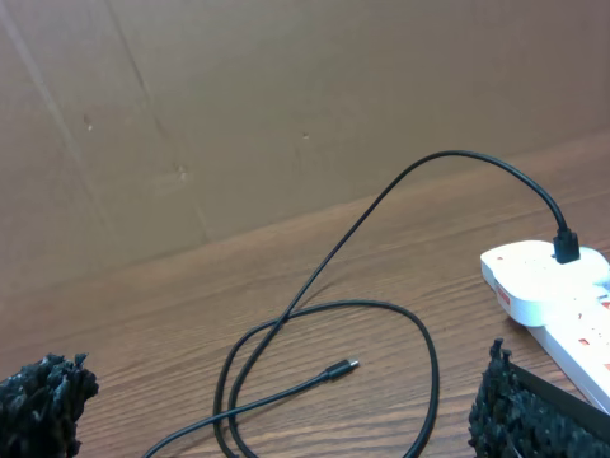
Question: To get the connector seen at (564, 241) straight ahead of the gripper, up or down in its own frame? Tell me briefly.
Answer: Go down.

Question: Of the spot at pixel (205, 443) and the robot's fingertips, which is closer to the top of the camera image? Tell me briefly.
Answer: The robot's fingertips are closer to the top edge than the spot at pixel (205, 443).

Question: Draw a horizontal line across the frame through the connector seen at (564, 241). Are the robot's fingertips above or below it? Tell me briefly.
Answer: The robot's fingertips appear below the connector seen at (564, 241) in the frame.

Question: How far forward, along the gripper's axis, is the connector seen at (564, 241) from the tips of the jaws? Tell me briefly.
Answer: Roughly 177 mm ahead of the tips.

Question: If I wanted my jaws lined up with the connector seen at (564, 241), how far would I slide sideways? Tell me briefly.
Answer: Something like 189 mm to the right.

